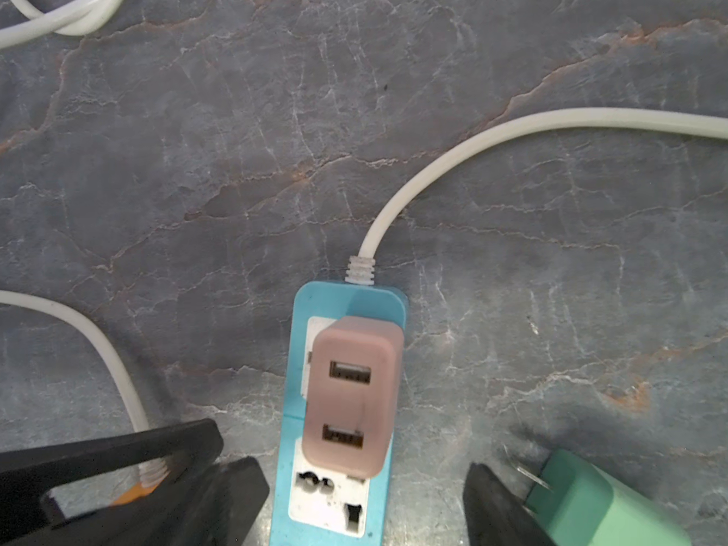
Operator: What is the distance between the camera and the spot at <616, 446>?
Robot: Approx. 168 mm
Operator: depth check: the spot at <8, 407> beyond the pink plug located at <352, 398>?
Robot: Yes
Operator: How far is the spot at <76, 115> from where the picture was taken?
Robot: Approx. 212 mm
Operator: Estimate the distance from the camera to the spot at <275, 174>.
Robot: Approx. 193 mm
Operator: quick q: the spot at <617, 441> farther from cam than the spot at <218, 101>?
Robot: No
